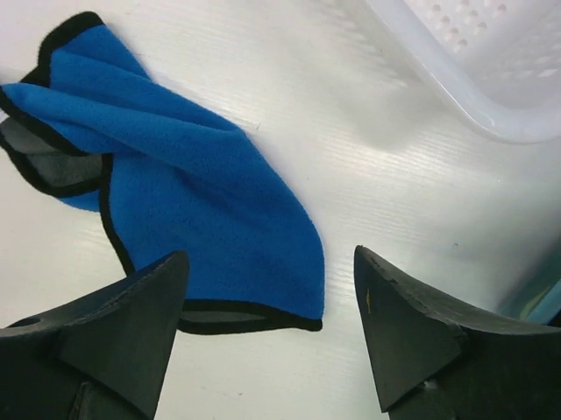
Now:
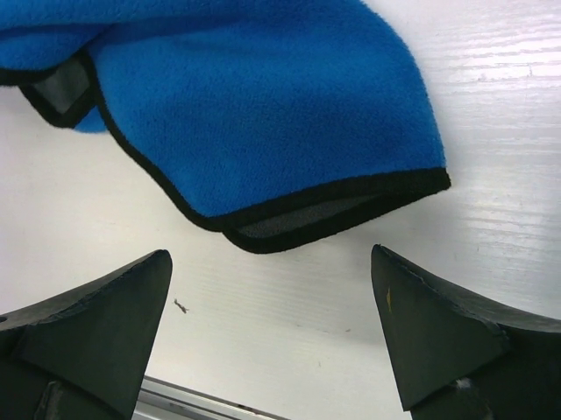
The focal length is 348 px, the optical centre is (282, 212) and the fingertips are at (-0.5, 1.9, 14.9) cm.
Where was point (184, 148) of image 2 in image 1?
[157, 248]
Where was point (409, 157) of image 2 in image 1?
[306, 310]
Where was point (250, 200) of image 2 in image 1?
[192, 295]
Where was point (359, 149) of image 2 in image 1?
[279, 293]
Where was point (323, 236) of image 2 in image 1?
[235, 332]
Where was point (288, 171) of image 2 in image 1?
[228, 287]
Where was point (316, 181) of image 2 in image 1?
[245, 299]
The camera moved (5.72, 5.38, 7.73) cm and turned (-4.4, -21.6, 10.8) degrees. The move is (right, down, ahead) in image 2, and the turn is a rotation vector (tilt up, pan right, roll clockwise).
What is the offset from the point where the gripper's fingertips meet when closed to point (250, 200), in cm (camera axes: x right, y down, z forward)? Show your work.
Same point in image 1: (192, 295)
Lens distortion: small
Corrected for the turn = (192, 295) rotated by (4.4, 21.6, -10.8) degrees = (339, 269)
Parallax in x = 339 - 250 = 89 px
Pixels from centre = 339 - 282 = 57 px
Depth = (focal length × move right - pixels from centre × move ahead) / parallax = (348 × 5.72 - 57 × 7.73) / 89 = (1990.56 - 440.61) / 89 = 1549.95 / 89 = 17.4 cm
Right of the camera = (x - centre x) × depth / focal length = (250 - 282) × 17.4 / 348 = -1.6 cm
Down from the camera = (y - centre y) × depth / focal length = (200 - 212) × 17.4 / 348 = -0.6 cm
From the fingertips = (right, down, depth) - fingertips = (-1.6, -0.6, 17.4) - (-0.5, 1.9, 14.9) = (-1.1, -2.5, 2.5) cm
Between the fingers? no
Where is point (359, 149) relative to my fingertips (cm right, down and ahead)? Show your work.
Same point in image 1: (279, 293)
Lens distortion: small
Corrected for the turn = (279, 293) rotated by (4.4, 21.6, -10.8) degrees = (429, 256)
Parallax in y = 256 - 149 = 107 px
Pixels from centre = 256 - 212 = 44 px
Depth = (focal length × move down - pixels from centre × move ahead) / parallax = (348 × 5.38 - 44 × 7.73) / 107 = (1872.24 - 340.12) / 107 = 1532.12 / 107 = 14.3 cm
Right of the camera = (x - centre x) × depth / focal length = (359 - 282) × 14.3 / 348 = 3.2 cm
Down from the camera = (y - centre y) × depth / focal length = (149 - 212) × 14.3 / 348 = -2.6 cm
From the fingertips = (right, down, depth) - fingertips = (3.2, -2.6, 14.3) - (-0.5, 1.9, 14.9) = (3.7, -4.5, -0.6) cm
Between the fingers? no
